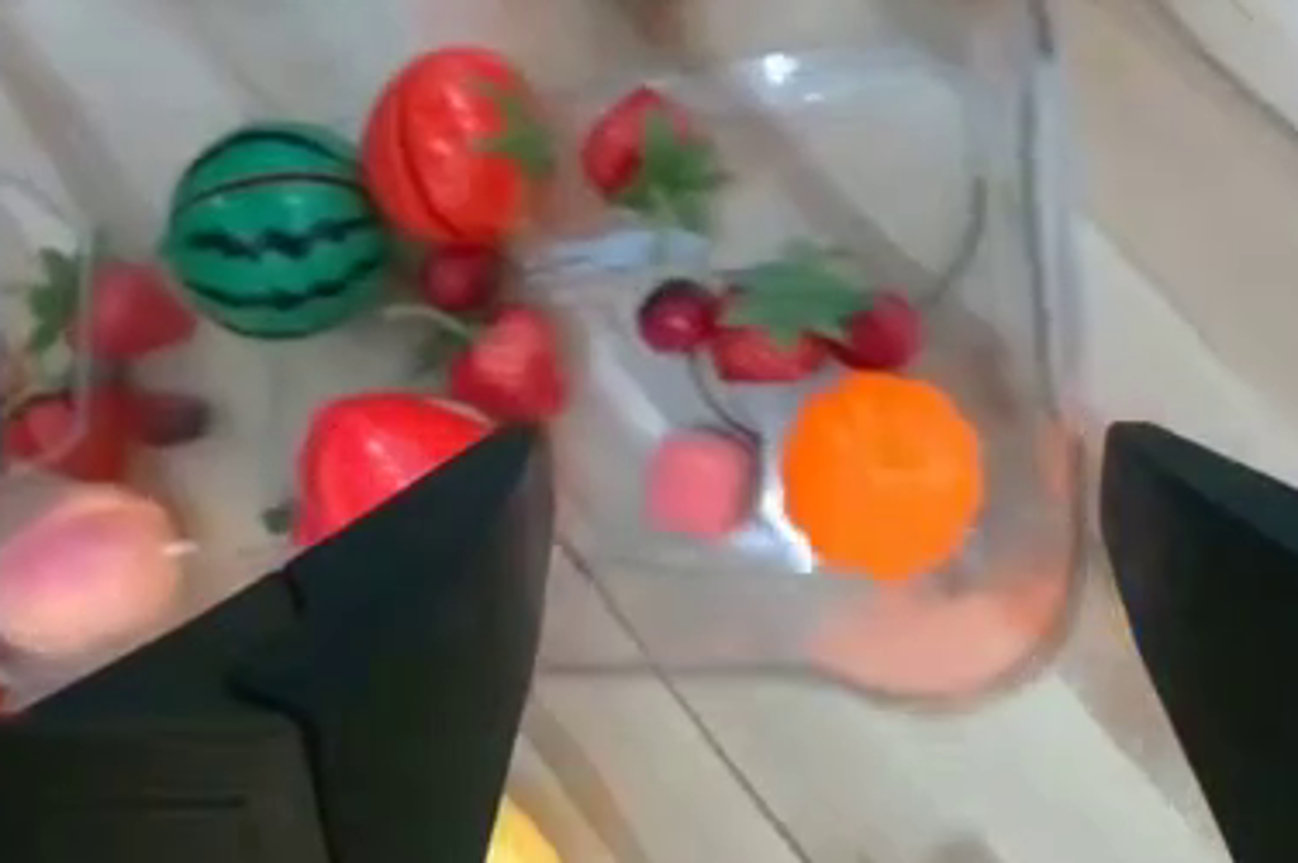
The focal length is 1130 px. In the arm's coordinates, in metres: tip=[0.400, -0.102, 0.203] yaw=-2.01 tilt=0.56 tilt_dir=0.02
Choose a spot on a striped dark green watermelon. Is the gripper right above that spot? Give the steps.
Striped dark green watermelon: at (277, 246)
Going straight down, the gripper lands at: (997, 448)
Error right in the image ≈ -0.181 m
Error up in the image ≈ 0.052 m
Image right, in the arm's axes = (cos(yaw), sin(yaw)) = (cos(-2.01), sin(-2.01)) = (-0.425, -0.905)
Image up, in the arm's axes = (-sin(yaw), cos(yaw)) = (0.905, -0.425)
Move = error right × image right + error up × image up = -0.181 × (-0.425, -0.905) + 0.052 × (0.905, -0.425) = (0.124, 0.142) m
Goal = tip + move = (0.400, -0.102) + (0.124, 0.142) = (0.524, 0.040) m
Distance to move = √(0.124² + 0.142²) = 0.189 m
Lined up (within 0.02 m)? 0.189 ≥ 0.02, so no
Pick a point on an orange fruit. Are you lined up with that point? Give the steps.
Orange fruit: at (882, 471)
Going straight down, the gripper lands at: (997, 448)
Error right in the image ≈ -0.025 m
Error up in the image ≈ -0.005 m
Image right, in the arm's axes = (cos(yaw), sin(yaw)) = (cos(-2.01), sin(-2.01)) = (-0.425, -0.905)
Image up, in the arm's axes = (-sin(yaw), cos(yaw)) = (0.905, -0.425)
Move = error right × image right + error up × image up = -0.025 × (-0.425, -0.905) + (-0.005) × (0.905, -0.425) = (0.006, 0.025) m
Goal = tip + move = (0.400, -0.102) + (0.006, 0.025) = (0.406, -0.077) m
Distance to move = √(0.006² + 0.025²) = 0.026 m
Lined up (within 0.02 m)? 0.026 ≥ 0.02, so no
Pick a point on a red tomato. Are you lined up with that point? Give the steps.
Red tomato: at (453, 129)
Going straight down, the gripper lands at: (997, 448)
Error right in the image ≈ -0.133 m
Error up in the image ≈ 0.082 m
Image right, in the arm's axes = (cos(yaw), sin(yaw)) = (cos(-2.01), sin(-2.01)) = (-0.425, -0.905)
Image up, in the arm's axes = (-sin(yaw), cos(yaw)) = (0.905, -0.425)
Move = error right × image right + error up × image up = -0.133 × (-0.425, -0.905) + 0.082 × (0.905, -0.425) = (0.131, 0.086) m
Goal = tip + move = (0.400, -0.102) + (0.131, 0.086) = (0.531, -0.016) m
Distance to move = √(0.131² + 0.086²) = 0.157 m
Lined up (within 0.02 m)? 0.157 ≥ 0.02, so no
